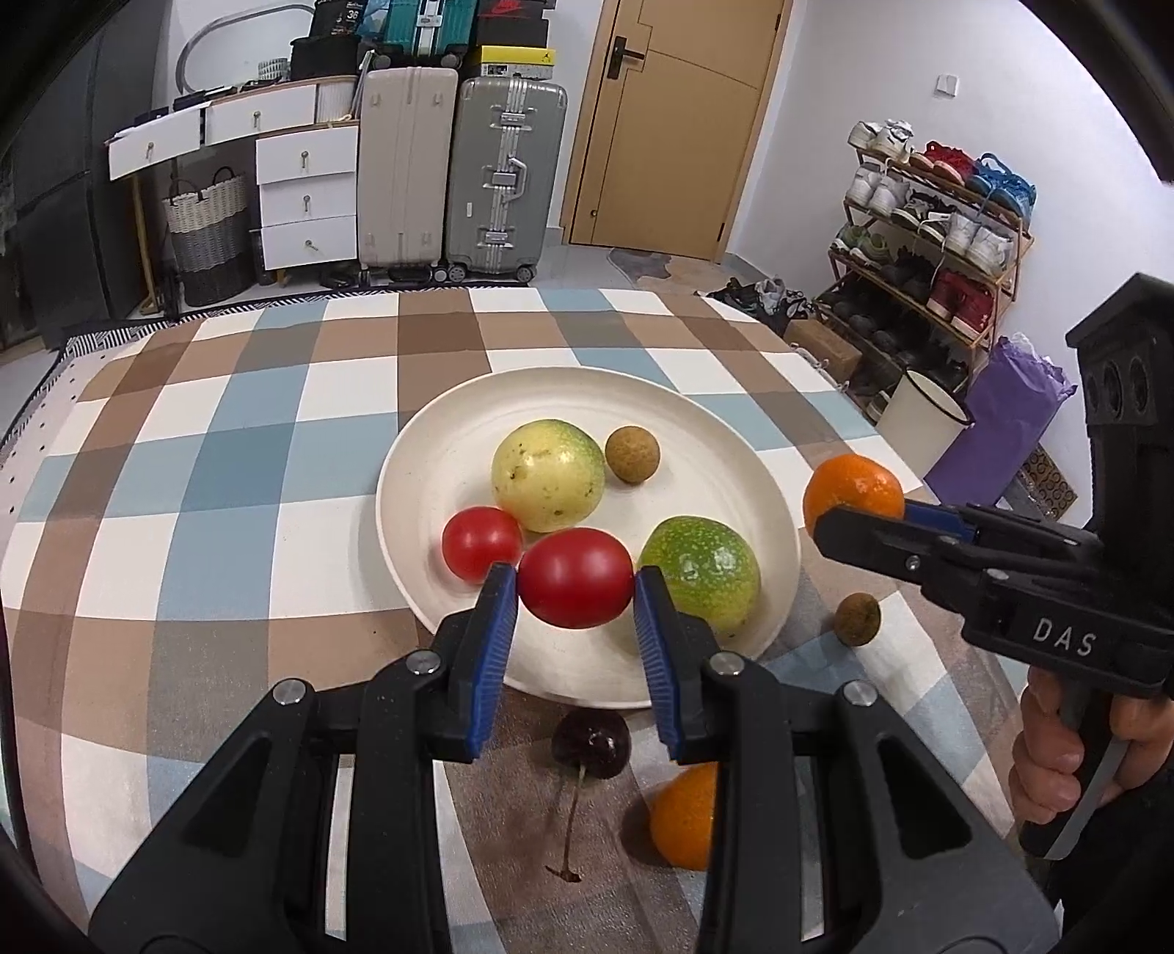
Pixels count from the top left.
Q: Placing cropped thumbnails of the slightly orange at (858, 481) and the red tomato at (577, 577) side by side in their original left-to-right order, which would be at the left end, the red tomato at (577, 577) or the slightly orange at (858, 481)?
A: the red tomato
Q: Trimming one side off the image so that the slightly orange at (858, 481) is cut out, which side goes, the right or left?
A: right
